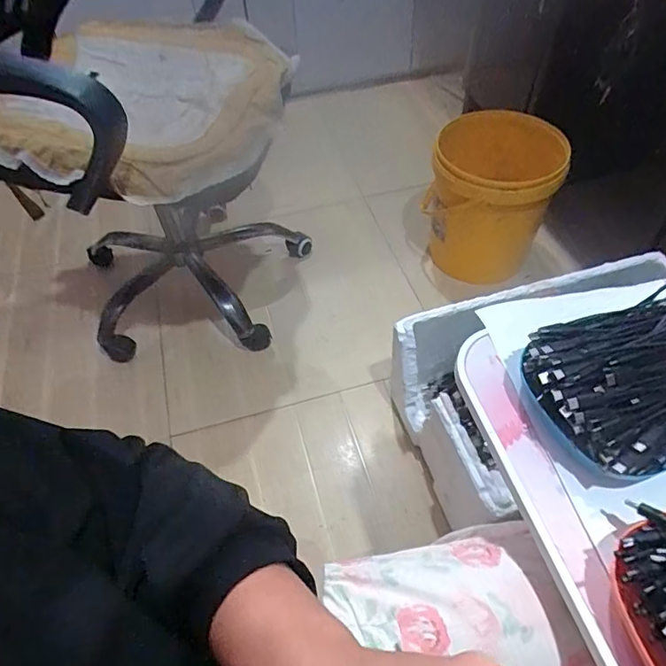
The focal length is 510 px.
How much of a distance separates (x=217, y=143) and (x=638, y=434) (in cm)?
71.2

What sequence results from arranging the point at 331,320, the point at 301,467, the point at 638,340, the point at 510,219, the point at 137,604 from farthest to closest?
1. the point at 331,320
2. the point at 510,219
3. the point at 301,467
4. the point at 638,340
5. the point at 137,604

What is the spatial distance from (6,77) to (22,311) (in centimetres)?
77.1

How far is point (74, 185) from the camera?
2.364 feet

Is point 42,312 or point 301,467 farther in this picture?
point 42,312

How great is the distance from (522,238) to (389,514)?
660 millimetres

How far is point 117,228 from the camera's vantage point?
1.161m

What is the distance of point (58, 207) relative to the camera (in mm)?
1214

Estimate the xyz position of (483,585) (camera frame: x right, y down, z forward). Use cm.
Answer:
(11.8, 19.9, 40.2)

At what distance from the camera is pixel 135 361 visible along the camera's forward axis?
1088 millimetres

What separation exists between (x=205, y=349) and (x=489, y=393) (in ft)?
2.585

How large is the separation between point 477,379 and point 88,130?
0.655 m

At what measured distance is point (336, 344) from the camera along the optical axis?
112.7 cm

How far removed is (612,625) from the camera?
0.330m

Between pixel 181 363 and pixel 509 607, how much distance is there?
2.810 ft

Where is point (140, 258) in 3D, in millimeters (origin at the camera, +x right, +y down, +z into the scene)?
(-462, -179, 1227)

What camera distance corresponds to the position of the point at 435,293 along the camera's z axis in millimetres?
1299

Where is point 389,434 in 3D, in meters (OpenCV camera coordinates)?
(0.108, 0.195, 0.984)

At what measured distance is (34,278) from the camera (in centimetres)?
123.2

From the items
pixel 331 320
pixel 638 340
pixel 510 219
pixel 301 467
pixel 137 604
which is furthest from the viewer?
pixel 331 320

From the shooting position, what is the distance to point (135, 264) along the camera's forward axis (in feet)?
4.077

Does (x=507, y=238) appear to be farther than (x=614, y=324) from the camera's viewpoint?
Yes

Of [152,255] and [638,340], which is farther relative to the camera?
[152,255]
